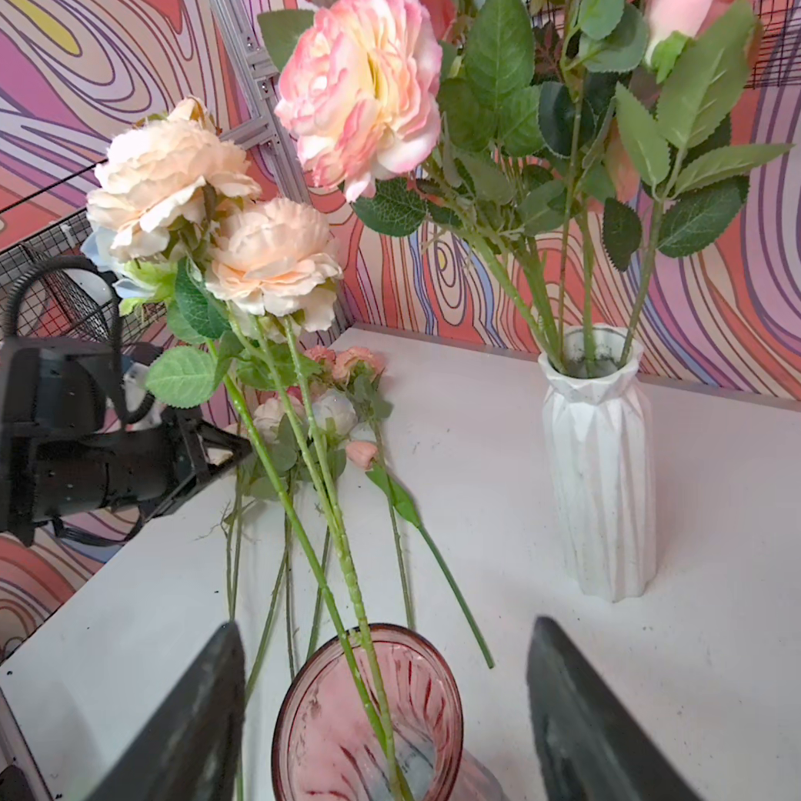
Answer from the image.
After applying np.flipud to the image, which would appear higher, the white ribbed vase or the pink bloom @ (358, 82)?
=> The white ribbed vase
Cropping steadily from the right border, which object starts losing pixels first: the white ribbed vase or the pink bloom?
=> The white ribbed vase
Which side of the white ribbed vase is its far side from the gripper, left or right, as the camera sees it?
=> Right
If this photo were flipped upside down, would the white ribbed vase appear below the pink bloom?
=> No
